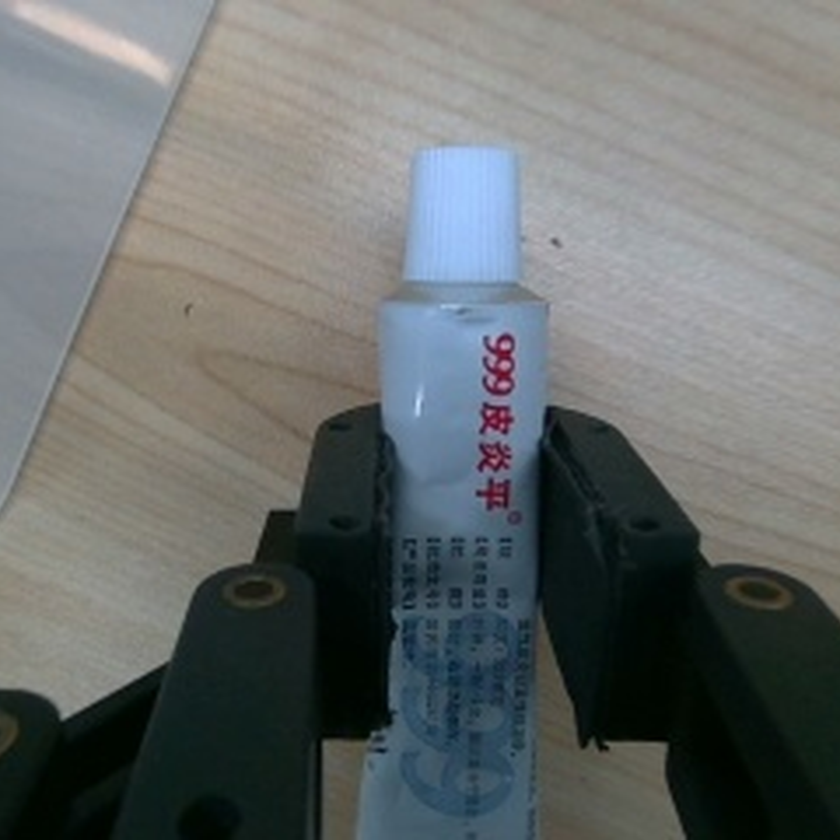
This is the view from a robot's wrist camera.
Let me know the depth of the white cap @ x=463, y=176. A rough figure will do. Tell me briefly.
The depth of the white cap @ x=463, y=176 is 0.09 m.

